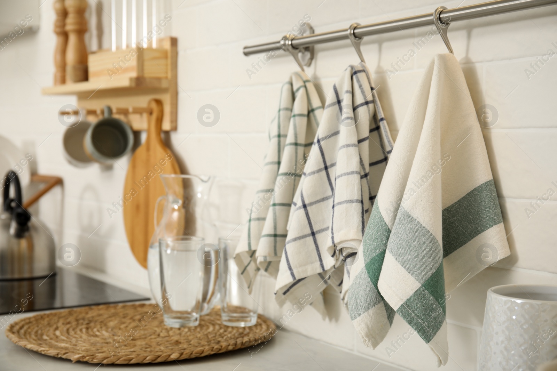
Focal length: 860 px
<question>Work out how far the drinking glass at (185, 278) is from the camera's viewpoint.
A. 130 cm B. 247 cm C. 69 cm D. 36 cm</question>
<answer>A</answer>
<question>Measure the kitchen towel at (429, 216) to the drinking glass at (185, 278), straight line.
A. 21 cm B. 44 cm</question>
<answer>B</answer>
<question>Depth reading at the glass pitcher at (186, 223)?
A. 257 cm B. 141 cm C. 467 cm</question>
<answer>B</answer>
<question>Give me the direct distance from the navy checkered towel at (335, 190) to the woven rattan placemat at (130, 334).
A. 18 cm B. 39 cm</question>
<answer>B</answer>
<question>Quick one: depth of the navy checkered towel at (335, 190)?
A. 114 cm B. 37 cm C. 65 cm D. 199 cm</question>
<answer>A</answer>
